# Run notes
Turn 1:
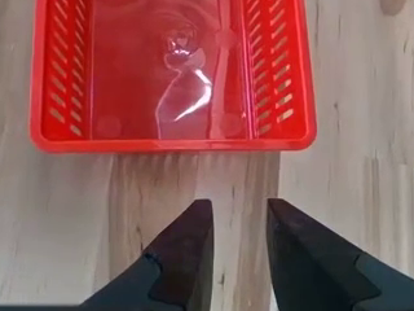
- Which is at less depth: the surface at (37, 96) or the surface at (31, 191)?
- The surface at (37, 96) is the nearer one.
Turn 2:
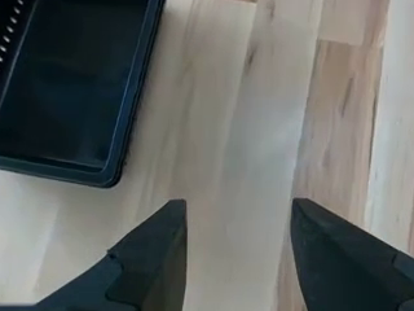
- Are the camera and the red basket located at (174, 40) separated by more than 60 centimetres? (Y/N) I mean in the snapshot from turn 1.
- N
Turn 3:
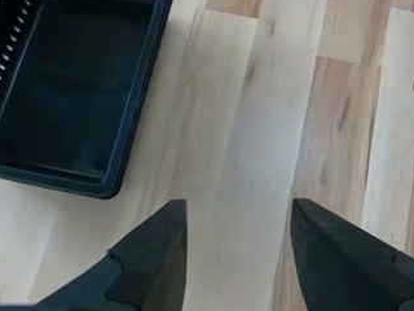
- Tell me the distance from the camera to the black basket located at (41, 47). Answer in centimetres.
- Roughly 28.2 centimetres.
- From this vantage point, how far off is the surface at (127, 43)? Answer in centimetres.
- The surface at (127, 43) sits about 28.1 centimetres away.
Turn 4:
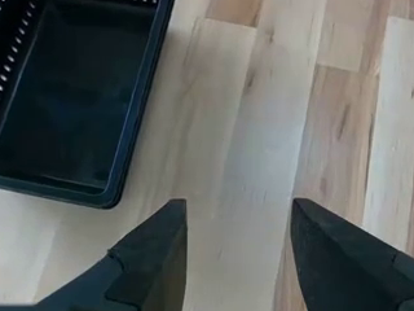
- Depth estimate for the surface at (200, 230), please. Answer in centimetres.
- I'd say 25.3 centimetres.
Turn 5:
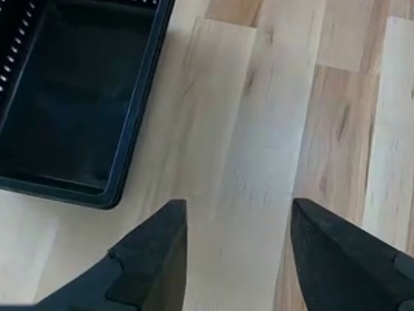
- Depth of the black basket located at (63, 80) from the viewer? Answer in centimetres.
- Around 28.0 centimetres.
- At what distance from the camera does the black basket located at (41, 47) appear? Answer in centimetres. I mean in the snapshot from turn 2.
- About 27.7 centimetres.
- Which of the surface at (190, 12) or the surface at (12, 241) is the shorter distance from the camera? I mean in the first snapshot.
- The surface at (12, 241) is the nearer one.
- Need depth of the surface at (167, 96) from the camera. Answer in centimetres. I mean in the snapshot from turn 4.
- The surface at (167, 96) sits about 28.0 centimetres away.
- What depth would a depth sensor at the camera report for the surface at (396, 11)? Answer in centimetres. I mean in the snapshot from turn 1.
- Somewhere near 25.7 centimetres.
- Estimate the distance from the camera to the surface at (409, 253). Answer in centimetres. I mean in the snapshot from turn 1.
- I'd say 22.4 centimetres.
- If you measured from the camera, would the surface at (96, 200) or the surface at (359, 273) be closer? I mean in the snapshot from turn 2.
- It's the surface at (359, 273).
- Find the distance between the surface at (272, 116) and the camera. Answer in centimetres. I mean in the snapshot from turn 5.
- About 27.3 centimetres.
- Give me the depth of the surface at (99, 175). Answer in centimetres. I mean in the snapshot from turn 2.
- 19.5 centimetres.
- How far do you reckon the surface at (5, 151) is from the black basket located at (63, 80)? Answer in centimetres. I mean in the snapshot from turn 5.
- Around 6.0 centimetres.
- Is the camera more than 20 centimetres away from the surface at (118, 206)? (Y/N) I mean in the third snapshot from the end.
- Y
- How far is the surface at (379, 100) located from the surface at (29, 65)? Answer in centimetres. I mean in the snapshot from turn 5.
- Approximately 23.7 centimetres.
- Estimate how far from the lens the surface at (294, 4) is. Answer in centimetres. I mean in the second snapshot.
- 28.6 centimetres, roughly.
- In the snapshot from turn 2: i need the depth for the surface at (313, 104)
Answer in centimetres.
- Approximately 26.5 centimetres.
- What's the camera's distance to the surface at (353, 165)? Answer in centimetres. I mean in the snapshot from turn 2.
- Approximately 25.3 centimetres.
